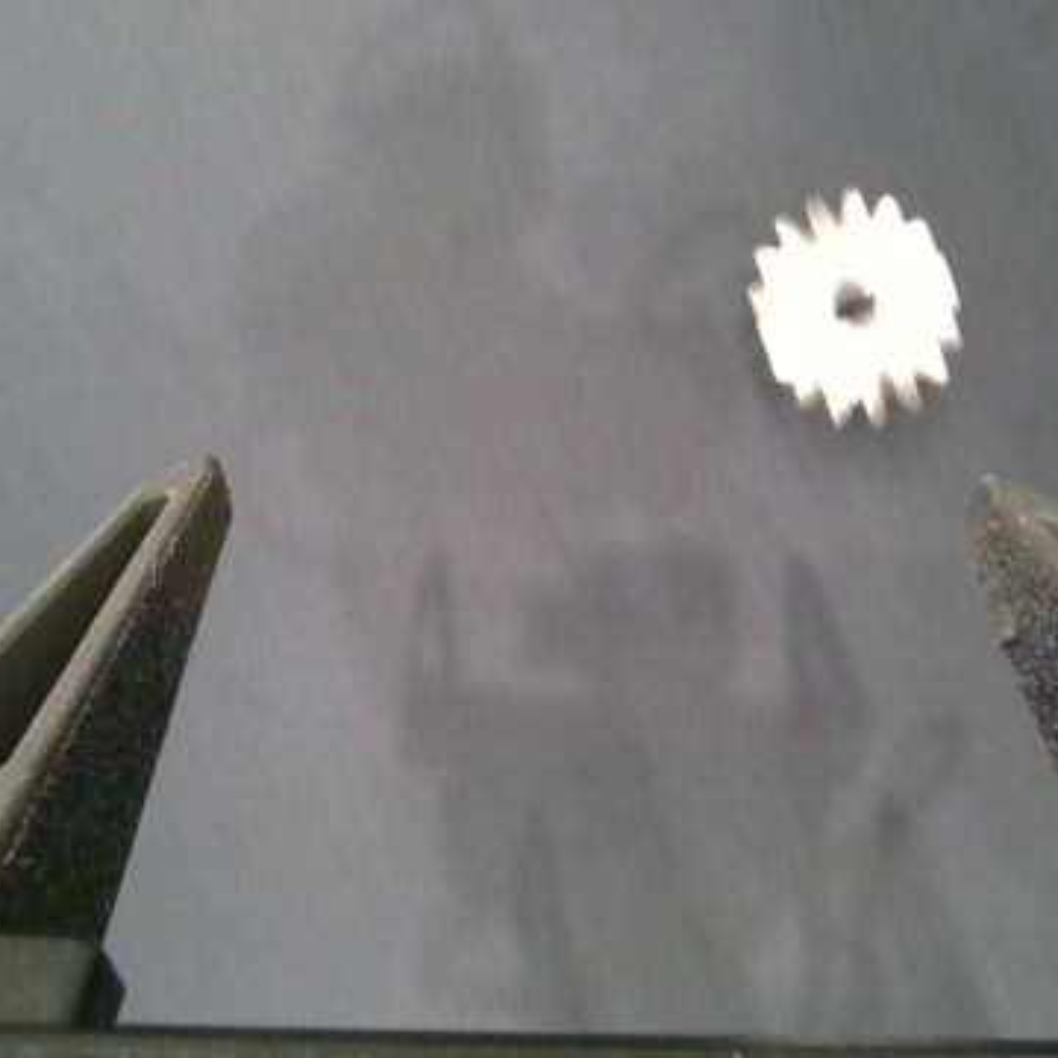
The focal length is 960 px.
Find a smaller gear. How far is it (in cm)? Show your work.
Location: (853, 292)
Endpoints: (762, 339), (949, 277)
Size in the image = √((949 - 762)² + (339 - 277)²) = 197 px
Actual size ≈ 4.9 cm
Distance from the camera = focal length × actual size / size in the image = 960 × 4.9 / 197 = 23.9 cm
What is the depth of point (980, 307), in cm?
26.9
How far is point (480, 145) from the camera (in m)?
0.28
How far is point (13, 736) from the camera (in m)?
0.09
